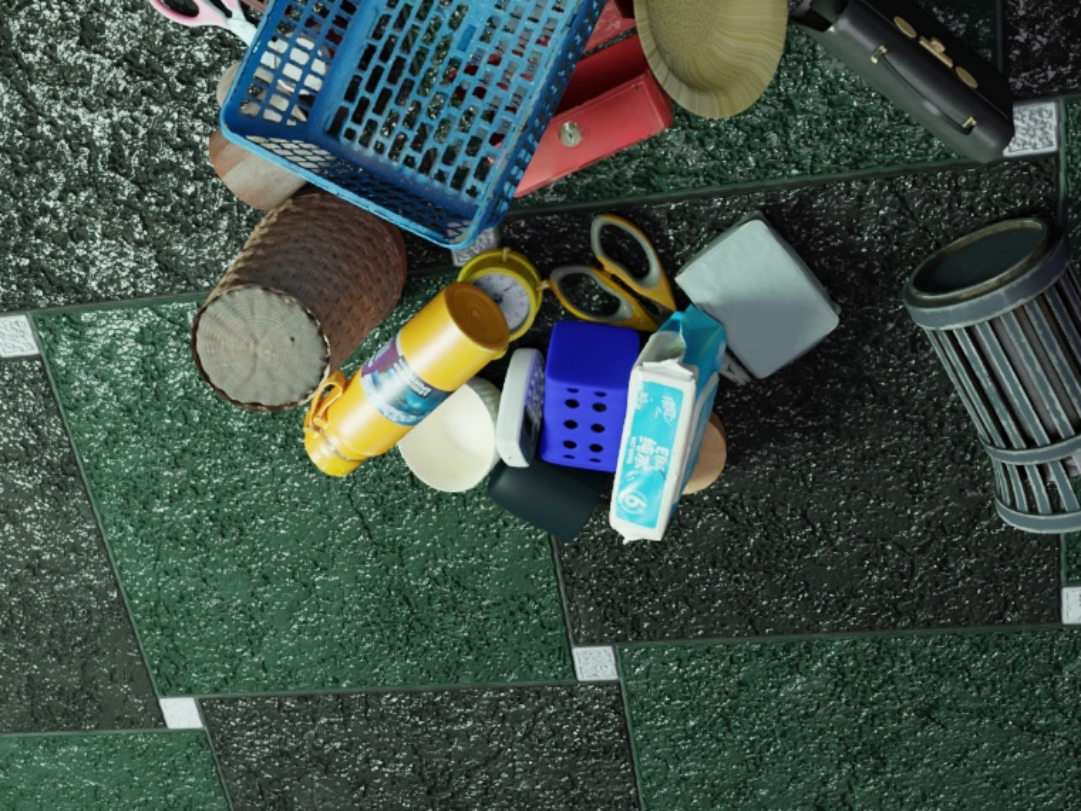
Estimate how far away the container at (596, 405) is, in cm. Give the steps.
Opposite edges: (599, 323), (570, 466)
Physical size across the line of sight ≈ 13.6 cm
Size in pixels = sqrt((599 - 570)^2 + (466 - 323)^2) = 146 px
Focal length ≈ 1310 px
Depth = focal length * physical size / size in pixels = 1310 * 13.6 / 146 = 122.0 cm
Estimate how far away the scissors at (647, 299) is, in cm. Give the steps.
Opposite edges: (591, 252), (749, 375)
Physical size across the line of sight ≈ 18.6 cm
Size in pixels = sqrt((749 - 591)^2 + (375 - 252)^2) = 200 px
Depth = focal length * physical size / size in pixels = 1310 * 18.6 / 200 = 121.8 cm
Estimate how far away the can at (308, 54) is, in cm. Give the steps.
Opposite edges: (281, 70), (338, 45)
Physical size across the line of sight ≈ 5.4 cm
Size in pixels = sqrt((338 - 281)^2 + (70 - 45)^2) = 62 px
Depth = focal length * physical size / size in pixels = 1310 * 5.4 / 62 = 114.1 cm
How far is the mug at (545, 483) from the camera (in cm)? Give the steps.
Opposite edges: (499, 462), (590, 518)
Physical size across the line of sight ≈ 10.5 cm
Size in pixels = sqrt((590 - 499)^2 + (518 - 462)^2) = 107 px
Depth = focal length * physical size / size in pixels = 1310 * 10.5 / 107 = 128.6 cm
